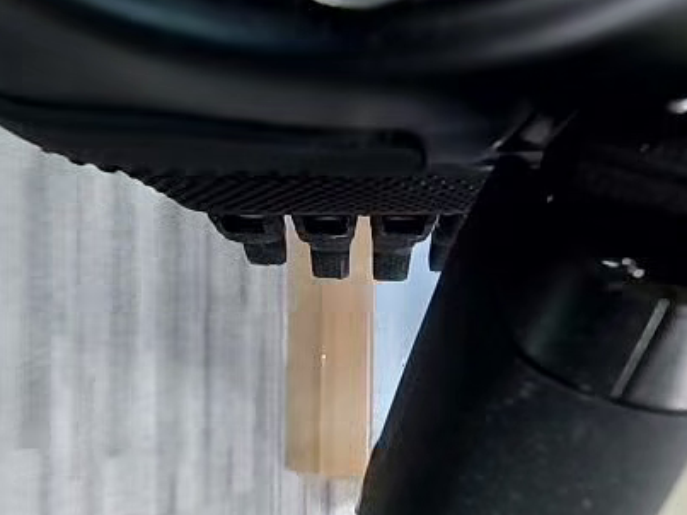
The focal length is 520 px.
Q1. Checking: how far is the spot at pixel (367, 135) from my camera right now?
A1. 0.062 m

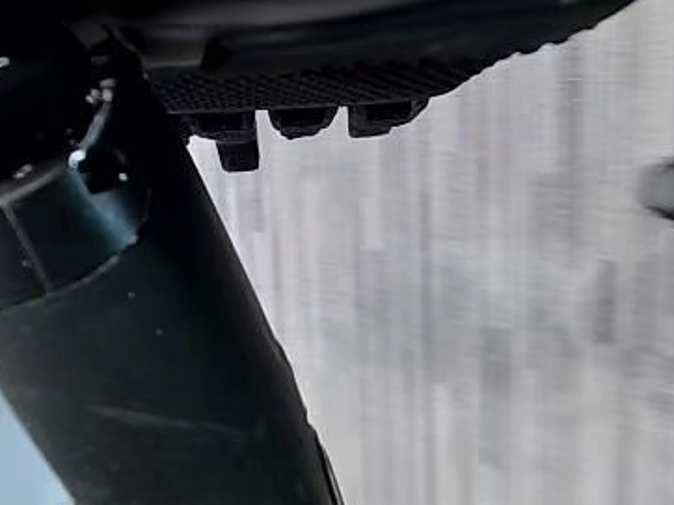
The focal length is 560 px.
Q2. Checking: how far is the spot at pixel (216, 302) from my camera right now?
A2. 0.067 m

